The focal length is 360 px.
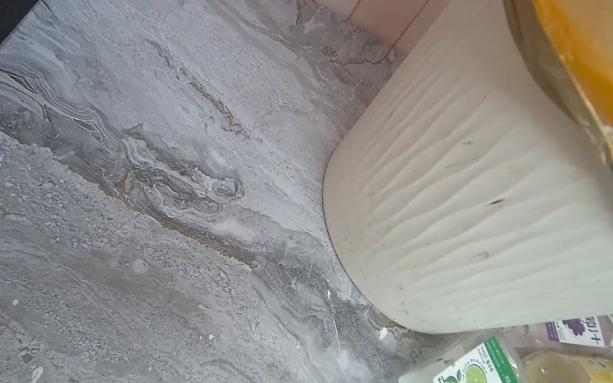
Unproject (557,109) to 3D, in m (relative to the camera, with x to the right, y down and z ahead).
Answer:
(0.110, -0.032, 0.181)

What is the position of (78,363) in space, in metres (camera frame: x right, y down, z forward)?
(-0.143, 0.100, 0.202)

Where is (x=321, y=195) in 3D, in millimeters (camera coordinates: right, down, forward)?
(12, 6, 360)

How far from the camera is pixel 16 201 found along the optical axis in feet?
0.745

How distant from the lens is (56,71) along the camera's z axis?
0.283 metres

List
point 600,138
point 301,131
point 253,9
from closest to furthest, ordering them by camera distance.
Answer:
point 600,138, point 301,131, point 253,9

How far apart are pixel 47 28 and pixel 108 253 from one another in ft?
0.618

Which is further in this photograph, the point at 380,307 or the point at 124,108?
the point at 380,307

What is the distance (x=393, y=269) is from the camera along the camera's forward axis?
288 mm

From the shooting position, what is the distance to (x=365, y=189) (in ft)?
0.970

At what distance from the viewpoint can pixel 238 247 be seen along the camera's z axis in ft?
0.958

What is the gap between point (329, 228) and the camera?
0.340m

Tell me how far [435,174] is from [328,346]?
153 millimetres

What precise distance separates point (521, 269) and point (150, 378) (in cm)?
23.9

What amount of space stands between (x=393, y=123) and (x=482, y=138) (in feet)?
0.244

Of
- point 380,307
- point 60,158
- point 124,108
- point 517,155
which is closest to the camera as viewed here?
point 517,155

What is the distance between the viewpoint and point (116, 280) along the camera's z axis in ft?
0.770

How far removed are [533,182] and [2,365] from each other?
306 mm

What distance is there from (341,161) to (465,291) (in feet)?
0.474

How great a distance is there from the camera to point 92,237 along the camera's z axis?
240 millimetres

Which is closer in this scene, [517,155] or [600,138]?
[600,138]

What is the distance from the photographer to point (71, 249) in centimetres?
23.0

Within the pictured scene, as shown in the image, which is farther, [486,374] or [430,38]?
[486,374]
